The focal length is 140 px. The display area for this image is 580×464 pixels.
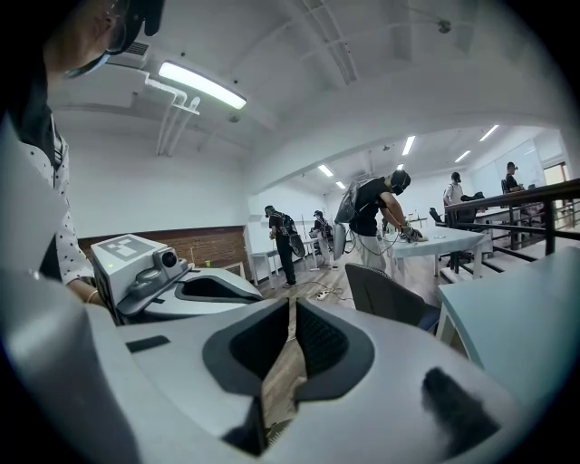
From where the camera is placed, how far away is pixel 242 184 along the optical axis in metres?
3.432

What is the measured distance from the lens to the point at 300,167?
2.572 meters

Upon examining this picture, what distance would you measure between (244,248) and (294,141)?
2.772 metres

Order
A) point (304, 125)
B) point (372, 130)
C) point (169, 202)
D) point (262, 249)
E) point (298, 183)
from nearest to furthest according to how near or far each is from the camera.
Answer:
point (372, 130) < point (169, 202) < point (304, 125) < point (262, 249) < point (298, 183)

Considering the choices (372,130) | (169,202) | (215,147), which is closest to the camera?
(372,130)

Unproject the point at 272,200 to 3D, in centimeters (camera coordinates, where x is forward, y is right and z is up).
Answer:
(422.3, -63.4, 103.9)

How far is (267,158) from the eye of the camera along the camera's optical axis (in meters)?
2.973

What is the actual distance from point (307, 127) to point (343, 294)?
3170 mm

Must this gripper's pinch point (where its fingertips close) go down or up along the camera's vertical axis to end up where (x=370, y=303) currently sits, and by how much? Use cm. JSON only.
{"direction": "down", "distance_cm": 29.0}

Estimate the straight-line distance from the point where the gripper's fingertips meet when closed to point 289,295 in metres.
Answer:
2.561

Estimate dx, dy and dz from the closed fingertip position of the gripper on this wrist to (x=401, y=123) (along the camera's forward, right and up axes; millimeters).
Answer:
(1395, 1751, 1825)

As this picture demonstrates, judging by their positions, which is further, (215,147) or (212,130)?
(215,147)

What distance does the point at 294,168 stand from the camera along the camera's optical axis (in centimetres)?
264.0

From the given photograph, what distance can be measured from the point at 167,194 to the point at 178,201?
0.253 m

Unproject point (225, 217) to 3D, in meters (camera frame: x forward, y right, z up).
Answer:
(2.989, -1.560, 0.367)

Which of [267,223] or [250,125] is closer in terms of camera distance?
[250,125]

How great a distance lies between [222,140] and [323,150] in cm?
220.2

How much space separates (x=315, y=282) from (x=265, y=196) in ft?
9.221

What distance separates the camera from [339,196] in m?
5.865

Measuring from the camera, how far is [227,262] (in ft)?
7.936

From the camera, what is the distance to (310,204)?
20.238ft

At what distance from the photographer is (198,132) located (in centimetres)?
213.0

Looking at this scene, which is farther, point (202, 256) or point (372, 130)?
point (202, 256)

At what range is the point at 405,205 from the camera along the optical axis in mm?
4704

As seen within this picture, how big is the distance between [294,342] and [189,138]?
156.08 inches

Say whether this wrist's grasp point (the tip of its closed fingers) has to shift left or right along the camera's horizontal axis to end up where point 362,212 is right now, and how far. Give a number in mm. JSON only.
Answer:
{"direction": "right", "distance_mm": 668}

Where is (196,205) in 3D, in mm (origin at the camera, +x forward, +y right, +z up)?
(2475, -1991, 590)
